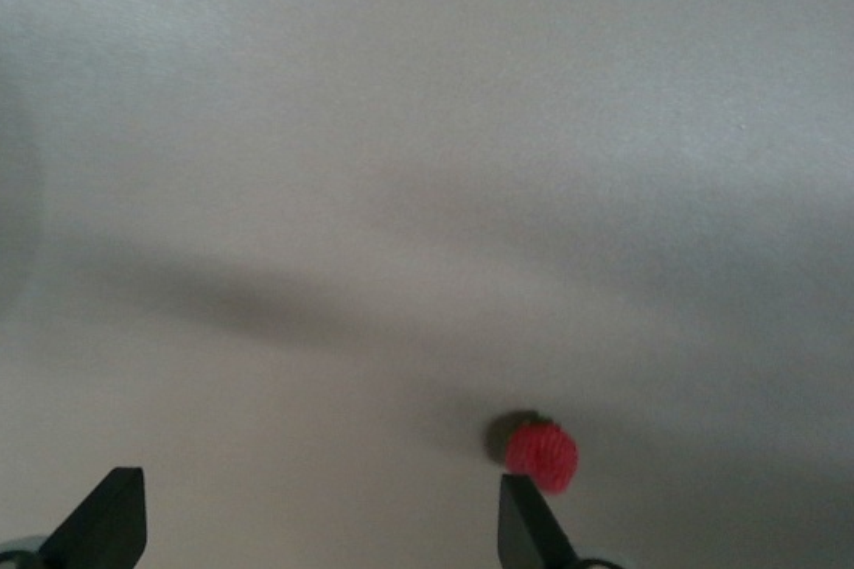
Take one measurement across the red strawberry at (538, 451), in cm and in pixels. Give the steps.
Real size ≈ 3.0 cm
Endpoints: (512, 436), (574, 471)
Size in the image = √((574 − 512)² + (471 − 436)²) = 71 px
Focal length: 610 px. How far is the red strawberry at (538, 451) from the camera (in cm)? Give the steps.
Depth = focal length × real size / size in the image = 610 × 3.0 / 71 = 25.8 cm
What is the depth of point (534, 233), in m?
0.26
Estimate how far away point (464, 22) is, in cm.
23.7
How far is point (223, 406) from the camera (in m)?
0.29
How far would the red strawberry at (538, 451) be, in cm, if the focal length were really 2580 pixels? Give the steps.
Depth = focal length × real size / size in the image = 2580 × 3.0 / 71 = 109.0 cm
